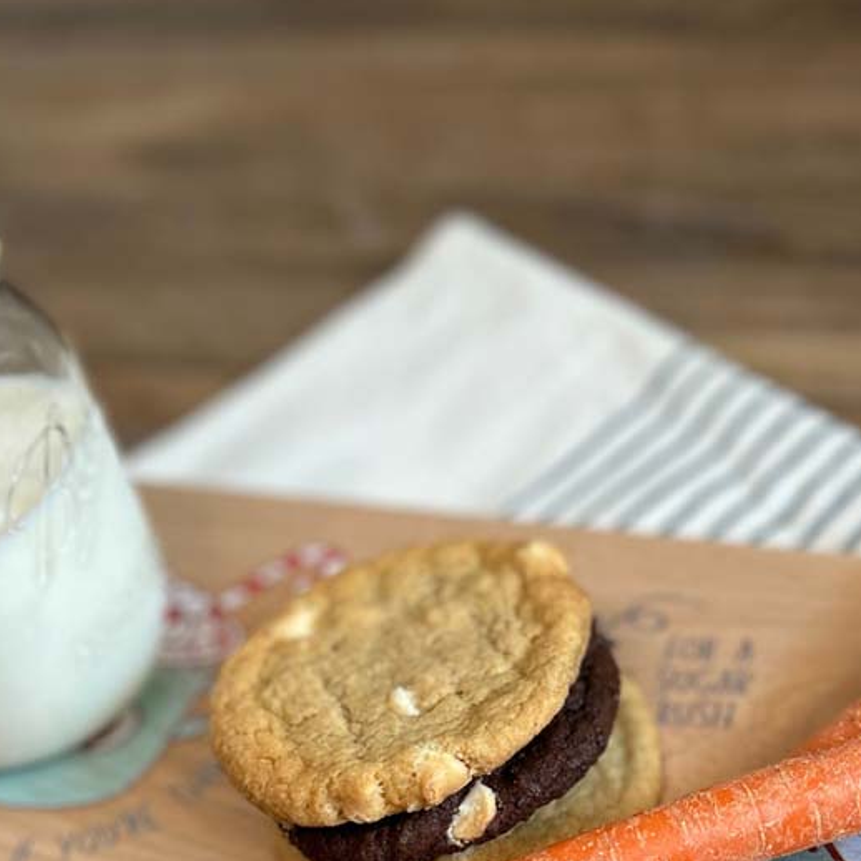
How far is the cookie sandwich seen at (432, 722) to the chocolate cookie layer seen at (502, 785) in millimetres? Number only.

18

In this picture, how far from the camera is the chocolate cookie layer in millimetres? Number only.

484

